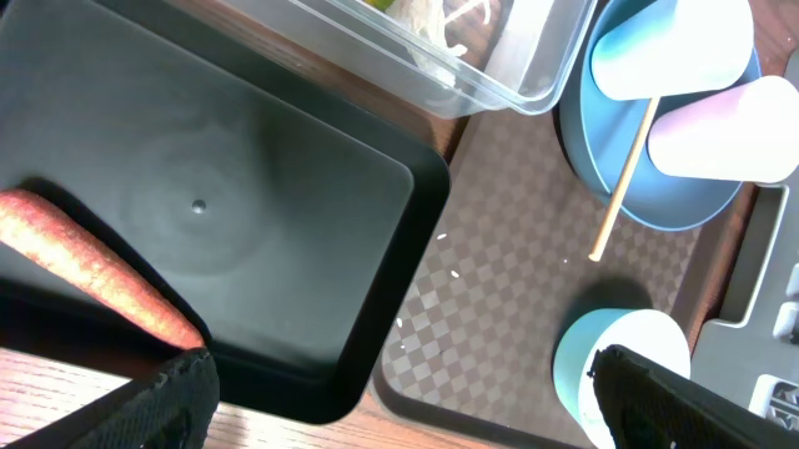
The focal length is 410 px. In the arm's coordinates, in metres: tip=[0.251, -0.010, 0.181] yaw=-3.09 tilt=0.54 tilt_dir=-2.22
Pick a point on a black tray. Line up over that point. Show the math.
Black tray: at (262, 197)
Going straight down, the gripper lands at: (298, 259)
Error right in the image ~ -0.022 m
Error up in the image ~ 0.041 m
Image right, in the arm's axes = (cos(yaw), sin(yaw)) = (cos(-3.09), sin(-3.09)) = (-0.999, -0.052)
Image up, in the arm's axes = (-sin(yaw), cos(yaw)) = (0.052, -0.999)
Move = error right * image right + error up * image up = -0.022 * (-0.999, -0.052) + 0.041 * (0.052, -0.999) = (0.024, -0.040) m
Goal = tip + move = (0.251, -0.010) + (0.024, -0.040) = (0.275, -0.050) m
Distance to move = sqrt(0.024**2 + (-0.040)**2) = 0.047 m
Lined up to begin with (within 0.02 m)? 0.047 >= 0.02, so no
